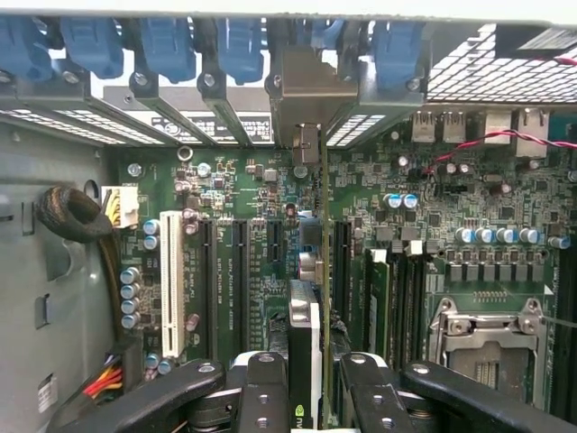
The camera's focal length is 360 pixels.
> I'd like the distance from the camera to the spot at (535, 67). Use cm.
12.9 centimeters
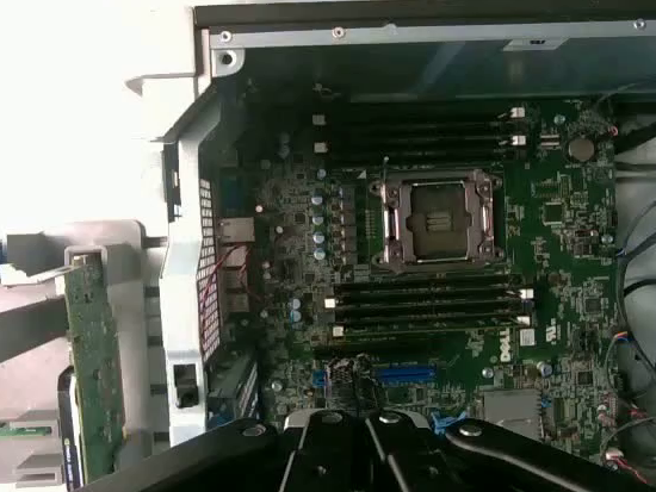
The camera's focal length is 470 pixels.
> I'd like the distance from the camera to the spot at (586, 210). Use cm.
36.3 centimeters
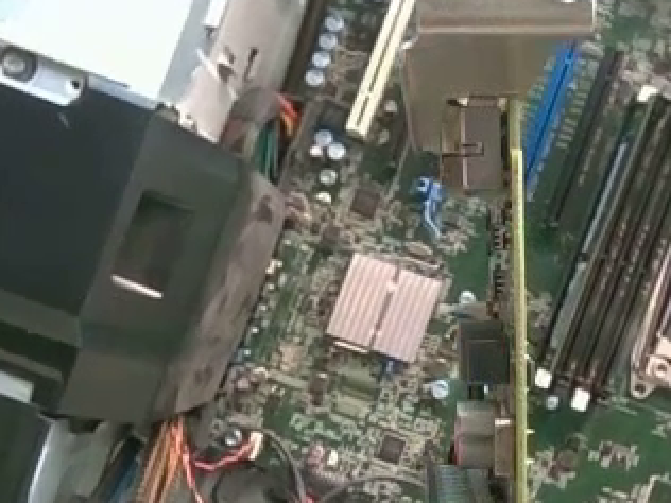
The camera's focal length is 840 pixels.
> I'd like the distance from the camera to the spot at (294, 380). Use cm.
40.1 centimeters
